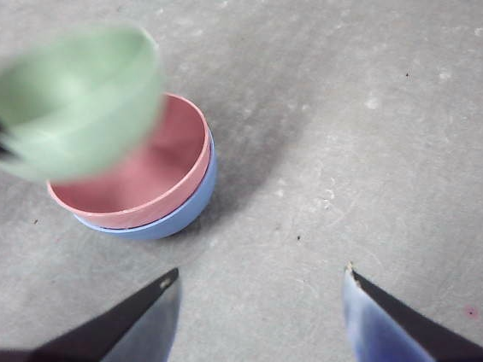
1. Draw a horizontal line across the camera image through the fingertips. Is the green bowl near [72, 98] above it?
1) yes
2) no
1
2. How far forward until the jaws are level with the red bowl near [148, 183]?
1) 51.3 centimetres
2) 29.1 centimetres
2
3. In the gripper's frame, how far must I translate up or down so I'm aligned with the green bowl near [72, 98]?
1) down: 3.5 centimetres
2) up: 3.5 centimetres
2
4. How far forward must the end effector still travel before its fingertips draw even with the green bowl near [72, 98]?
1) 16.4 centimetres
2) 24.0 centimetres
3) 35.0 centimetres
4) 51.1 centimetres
2
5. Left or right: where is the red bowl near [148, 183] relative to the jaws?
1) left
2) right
1
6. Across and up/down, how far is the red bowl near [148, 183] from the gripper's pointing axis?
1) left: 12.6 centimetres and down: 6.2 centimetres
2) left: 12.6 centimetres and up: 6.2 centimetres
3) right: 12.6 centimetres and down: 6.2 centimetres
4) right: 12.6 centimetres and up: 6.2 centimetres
1
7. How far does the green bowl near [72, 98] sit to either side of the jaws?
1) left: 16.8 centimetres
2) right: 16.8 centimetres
1
